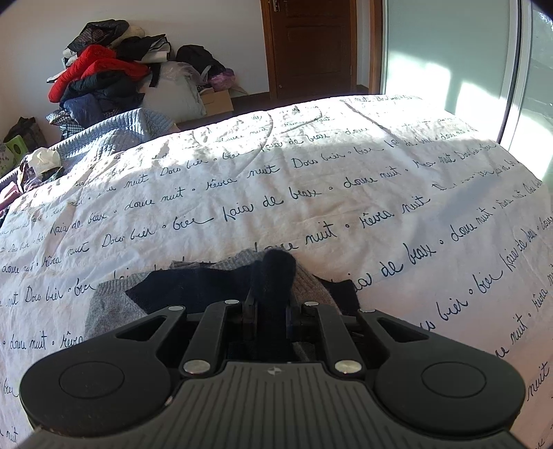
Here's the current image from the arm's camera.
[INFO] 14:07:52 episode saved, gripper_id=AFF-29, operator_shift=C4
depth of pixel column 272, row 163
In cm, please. around 35.7 cm
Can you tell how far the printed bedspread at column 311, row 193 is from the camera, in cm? around 30.4 cm
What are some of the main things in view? A bed, crumpled clothing, a pile of clothes, a door and a black gripper
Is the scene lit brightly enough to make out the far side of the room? Yes, the room is bright enough to see the far wall and the things near it.
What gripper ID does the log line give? AFF-29
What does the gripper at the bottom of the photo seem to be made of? It seems to be made of black plastic.
